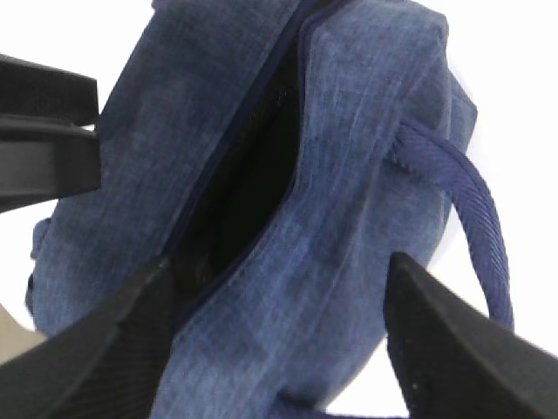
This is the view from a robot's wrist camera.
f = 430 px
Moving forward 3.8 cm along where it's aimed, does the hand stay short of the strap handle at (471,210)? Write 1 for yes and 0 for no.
0
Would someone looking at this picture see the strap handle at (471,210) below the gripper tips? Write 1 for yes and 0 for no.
0
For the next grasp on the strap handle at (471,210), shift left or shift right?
right
